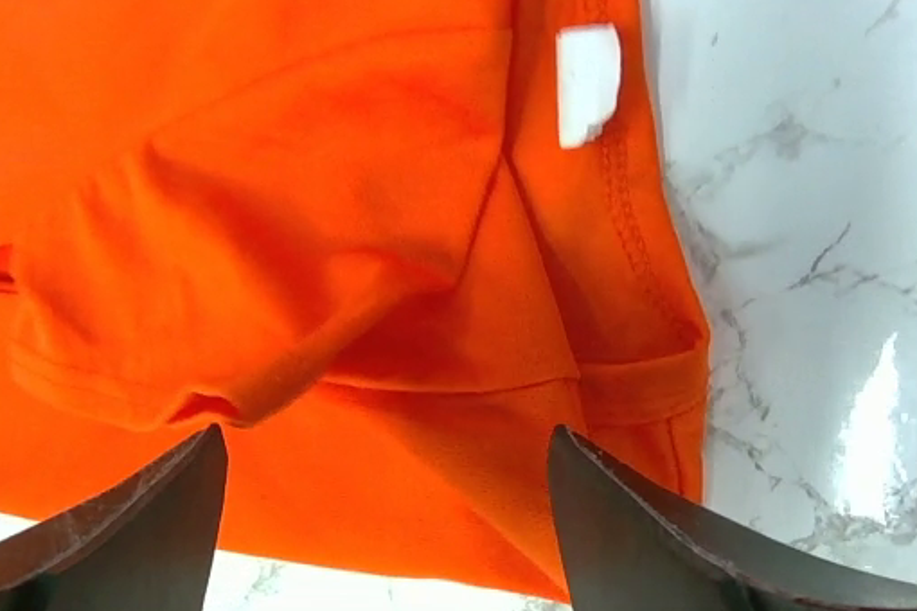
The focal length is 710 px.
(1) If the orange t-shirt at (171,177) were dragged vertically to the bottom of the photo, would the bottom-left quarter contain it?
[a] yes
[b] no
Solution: [a]
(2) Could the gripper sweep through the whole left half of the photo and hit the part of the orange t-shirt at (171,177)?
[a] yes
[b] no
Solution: [a]
